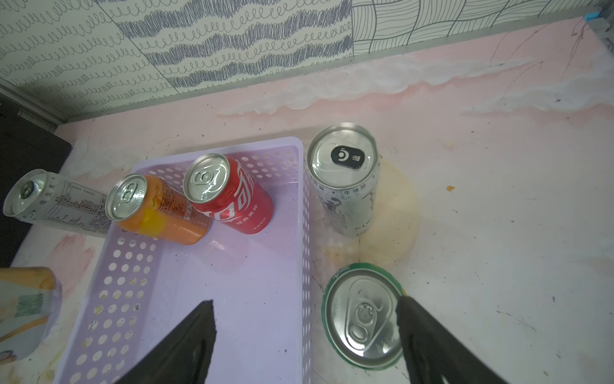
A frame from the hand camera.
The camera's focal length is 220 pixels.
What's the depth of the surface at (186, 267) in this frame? 0.318 m
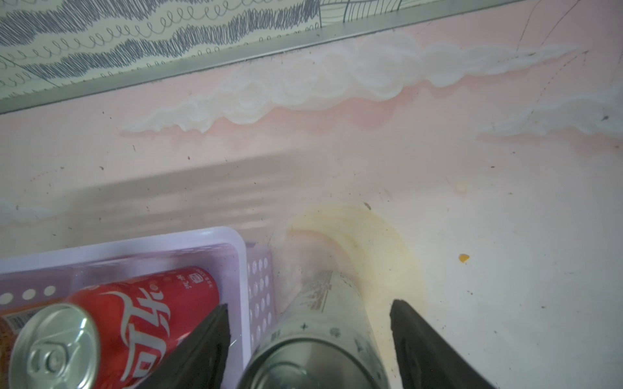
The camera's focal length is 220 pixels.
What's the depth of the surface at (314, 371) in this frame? 0.071 m
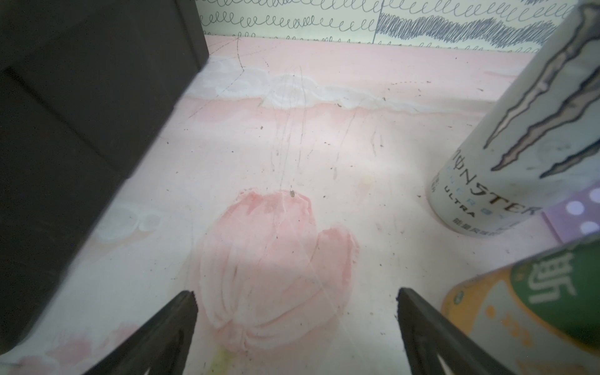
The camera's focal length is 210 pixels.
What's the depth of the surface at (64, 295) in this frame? 0.139 m
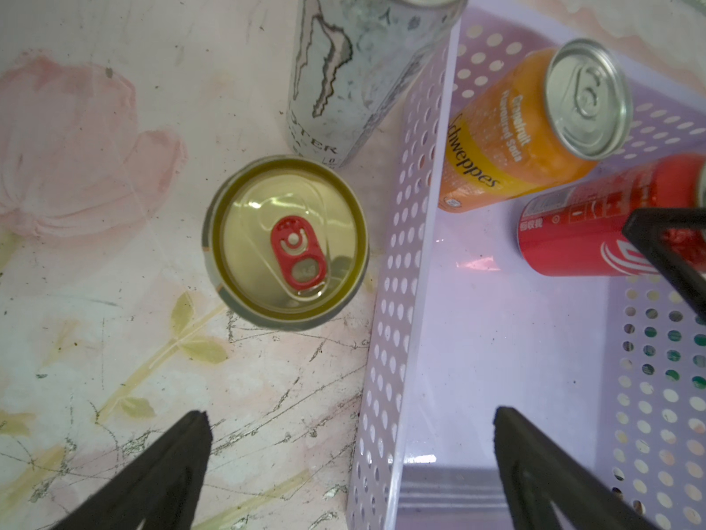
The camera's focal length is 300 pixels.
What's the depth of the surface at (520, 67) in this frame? 0.148 m
